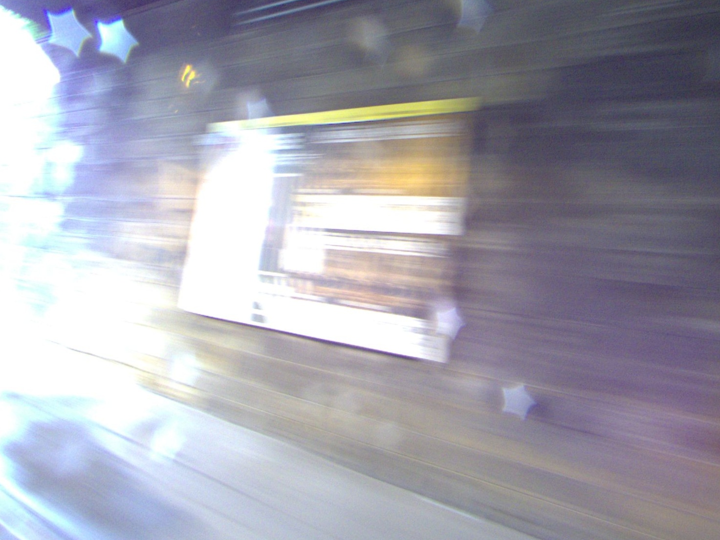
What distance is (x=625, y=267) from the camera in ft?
9.23

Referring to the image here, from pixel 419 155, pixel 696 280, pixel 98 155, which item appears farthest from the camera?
pixel 98 155

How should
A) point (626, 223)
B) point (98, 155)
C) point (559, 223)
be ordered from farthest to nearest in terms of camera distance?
point (98, 155) → point (559, 223) → point (626, 223)

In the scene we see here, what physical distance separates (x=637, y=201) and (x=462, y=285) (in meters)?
1.11

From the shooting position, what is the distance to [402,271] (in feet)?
11.5

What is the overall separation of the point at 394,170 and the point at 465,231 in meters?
0.71

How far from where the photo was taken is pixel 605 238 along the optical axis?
2878mm

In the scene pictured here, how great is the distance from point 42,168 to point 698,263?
714 centimetres

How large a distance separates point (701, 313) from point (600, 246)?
0.60 meters

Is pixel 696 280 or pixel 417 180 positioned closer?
pixel 696 280

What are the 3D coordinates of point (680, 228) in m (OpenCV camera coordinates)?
(1.75, -0.22, 2.71)

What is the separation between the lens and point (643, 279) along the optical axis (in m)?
2.77

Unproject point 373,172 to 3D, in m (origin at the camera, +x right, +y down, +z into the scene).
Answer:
(0.10, -0.72, 3.71)

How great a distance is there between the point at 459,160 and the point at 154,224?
10.7ft

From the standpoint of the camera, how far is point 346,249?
3738 millimetres

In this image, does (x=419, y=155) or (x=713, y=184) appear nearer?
(x=713, y=184)

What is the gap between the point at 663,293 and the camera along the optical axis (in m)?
2.72

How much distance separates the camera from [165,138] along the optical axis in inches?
199

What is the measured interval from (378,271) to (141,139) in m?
3.40

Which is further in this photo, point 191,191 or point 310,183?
point 191,191

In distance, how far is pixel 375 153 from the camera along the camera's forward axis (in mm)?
3748

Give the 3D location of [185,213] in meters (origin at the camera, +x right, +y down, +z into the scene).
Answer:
(-1.72, -0.53, 4.73)

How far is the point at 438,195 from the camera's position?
3.41 m
